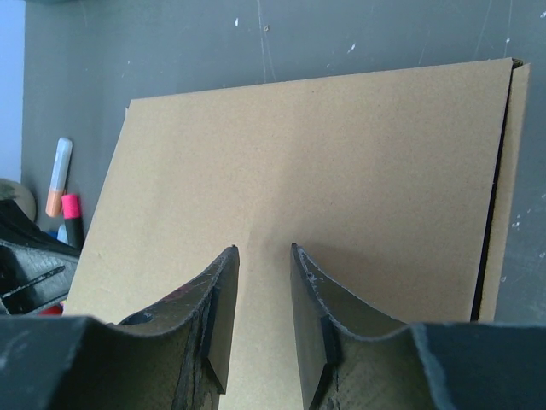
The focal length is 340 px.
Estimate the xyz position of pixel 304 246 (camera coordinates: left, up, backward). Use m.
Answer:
(-0.015, -0.019, -0.161)

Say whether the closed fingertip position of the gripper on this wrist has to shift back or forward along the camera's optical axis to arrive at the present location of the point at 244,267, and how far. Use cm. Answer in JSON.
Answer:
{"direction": "forward", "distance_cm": 2.5}

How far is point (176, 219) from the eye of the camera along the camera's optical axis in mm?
206

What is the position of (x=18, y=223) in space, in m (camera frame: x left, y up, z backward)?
(0.218, -0.013, -0.283)

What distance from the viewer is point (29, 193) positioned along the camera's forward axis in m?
0.558

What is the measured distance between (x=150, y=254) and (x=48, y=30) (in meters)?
0.506

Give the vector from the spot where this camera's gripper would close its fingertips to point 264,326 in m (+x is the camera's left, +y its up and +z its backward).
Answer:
(0.000, -0.037, -0.011)

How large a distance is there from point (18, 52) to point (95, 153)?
0.351 metres

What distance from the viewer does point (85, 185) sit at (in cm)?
45.3

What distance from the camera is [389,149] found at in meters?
0.149

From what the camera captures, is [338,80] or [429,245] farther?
[338,80]

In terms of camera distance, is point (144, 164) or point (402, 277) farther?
point (144, 164)

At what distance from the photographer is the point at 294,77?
0.245m

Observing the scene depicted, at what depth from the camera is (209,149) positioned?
0.206 m

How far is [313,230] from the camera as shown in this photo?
16.0cm

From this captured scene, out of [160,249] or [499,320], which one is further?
[160,249]

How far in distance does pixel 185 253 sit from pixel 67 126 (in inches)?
15.96

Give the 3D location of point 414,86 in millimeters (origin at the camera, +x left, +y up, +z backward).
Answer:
(-62, 53, -145)

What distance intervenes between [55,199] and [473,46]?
1.732 feet

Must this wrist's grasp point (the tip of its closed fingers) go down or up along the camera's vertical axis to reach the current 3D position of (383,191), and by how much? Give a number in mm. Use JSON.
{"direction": "up", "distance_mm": 27}

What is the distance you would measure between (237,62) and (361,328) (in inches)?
10.26

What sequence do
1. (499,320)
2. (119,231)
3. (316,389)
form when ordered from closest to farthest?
(316,389) < (499,320) < (119,231)

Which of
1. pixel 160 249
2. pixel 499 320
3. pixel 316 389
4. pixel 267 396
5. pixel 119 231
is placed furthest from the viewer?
pixel 119 231

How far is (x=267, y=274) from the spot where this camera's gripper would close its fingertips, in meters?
0.022

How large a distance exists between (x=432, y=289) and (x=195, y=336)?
0.334 ft

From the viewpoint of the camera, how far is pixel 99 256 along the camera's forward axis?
23.9 cm

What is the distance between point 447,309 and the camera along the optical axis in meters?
0.126
